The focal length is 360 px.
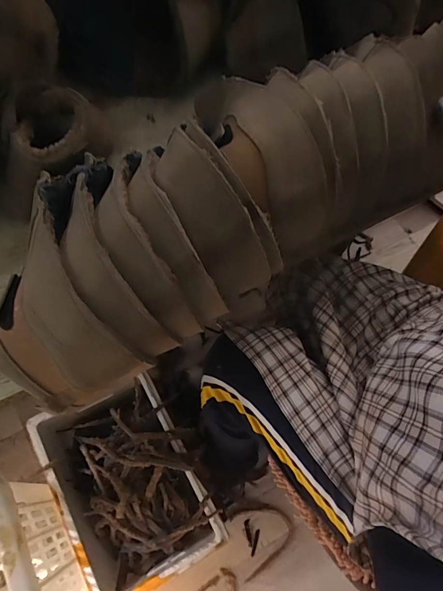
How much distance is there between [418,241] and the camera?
1169mm

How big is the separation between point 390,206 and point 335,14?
27.7 centimetres

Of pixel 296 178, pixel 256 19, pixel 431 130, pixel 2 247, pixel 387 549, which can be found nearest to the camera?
pixel 387 549

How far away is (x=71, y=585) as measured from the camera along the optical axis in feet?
1.898

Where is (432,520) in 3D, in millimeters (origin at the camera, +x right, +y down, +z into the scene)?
(126, 135, 191)

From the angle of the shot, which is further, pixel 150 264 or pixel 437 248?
pixel 437 248

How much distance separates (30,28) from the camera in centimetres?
45.9

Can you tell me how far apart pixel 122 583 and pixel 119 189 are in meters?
0.776

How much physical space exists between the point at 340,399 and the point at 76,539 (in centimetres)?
57.3

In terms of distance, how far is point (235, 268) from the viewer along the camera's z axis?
1.170 feet

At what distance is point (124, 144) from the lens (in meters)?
0.551

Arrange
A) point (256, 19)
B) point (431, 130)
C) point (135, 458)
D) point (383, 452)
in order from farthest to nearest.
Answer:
point (135, 458) > point (256, 19) > point (431, 130) > point (383, 452)

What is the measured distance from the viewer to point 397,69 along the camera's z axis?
40.5 centimetres

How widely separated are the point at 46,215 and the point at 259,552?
32.64 inches

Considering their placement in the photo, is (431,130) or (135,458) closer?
(431,130)

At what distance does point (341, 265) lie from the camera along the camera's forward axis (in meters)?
0.558

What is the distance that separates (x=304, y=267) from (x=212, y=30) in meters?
0.354

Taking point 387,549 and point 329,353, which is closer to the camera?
point 387,549

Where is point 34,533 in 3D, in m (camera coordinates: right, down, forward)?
(-0.302, 0.387, 0.528)

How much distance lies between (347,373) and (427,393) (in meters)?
0.193

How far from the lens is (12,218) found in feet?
1.597

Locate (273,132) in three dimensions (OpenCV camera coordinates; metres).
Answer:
(0.048, -0.143, 0.354)

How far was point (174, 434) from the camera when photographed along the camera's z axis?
0.688 m
